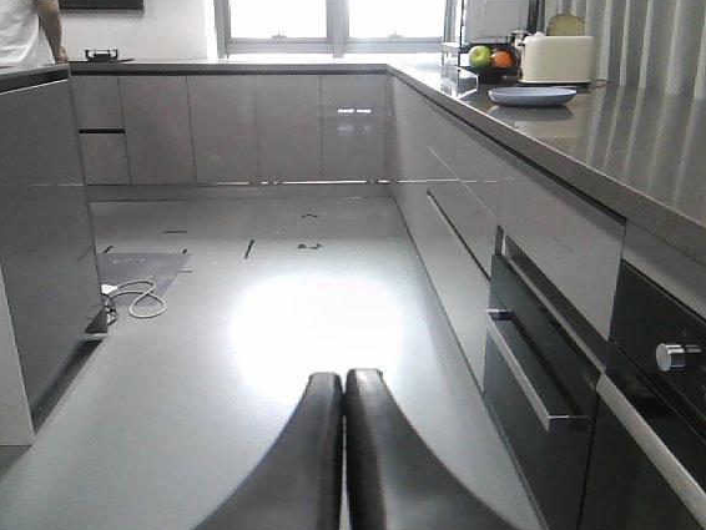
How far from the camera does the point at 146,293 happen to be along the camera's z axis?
2.522 meters

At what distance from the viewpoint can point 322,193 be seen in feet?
13.028

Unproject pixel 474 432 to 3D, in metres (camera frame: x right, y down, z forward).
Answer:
(0.317, 0.436, 1.634)

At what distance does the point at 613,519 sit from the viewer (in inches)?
35.62

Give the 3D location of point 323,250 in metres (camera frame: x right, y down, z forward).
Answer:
(-0.145, -0.074, 3.040)

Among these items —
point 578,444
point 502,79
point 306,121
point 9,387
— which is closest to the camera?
point 578,444

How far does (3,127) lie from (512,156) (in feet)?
3.911

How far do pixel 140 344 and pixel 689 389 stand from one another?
1.783 m

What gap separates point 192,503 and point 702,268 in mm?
1153

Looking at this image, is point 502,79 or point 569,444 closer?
point 569,444

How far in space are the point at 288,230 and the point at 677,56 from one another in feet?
6.774

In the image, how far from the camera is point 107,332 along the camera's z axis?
2.194 m

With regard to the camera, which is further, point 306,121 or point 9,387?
point 306,121

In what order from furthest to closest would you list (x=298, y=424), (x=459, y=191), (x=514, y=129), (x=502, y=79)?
(x=502, y=79) → (x=459, y=191) → (x=514, y=129) → (x=298, y=424)

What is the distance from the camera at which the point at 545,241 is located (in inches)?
44.01

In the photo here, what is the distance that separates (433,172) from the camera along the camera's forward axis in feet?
7.514

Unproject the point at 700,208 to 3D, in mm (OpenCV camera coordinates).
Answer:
(388, -63, 700)

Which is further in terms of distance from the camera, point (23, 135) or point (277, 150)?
point (277, 150)

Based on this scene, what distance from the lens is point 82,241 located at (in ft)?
6.535

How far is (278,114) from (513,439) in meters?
2.817

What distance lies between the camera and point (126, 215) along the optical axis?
140.98 inches

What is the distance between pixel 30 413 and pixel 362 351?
98.3cm

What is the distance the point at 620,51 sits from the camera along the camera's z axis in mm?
2085
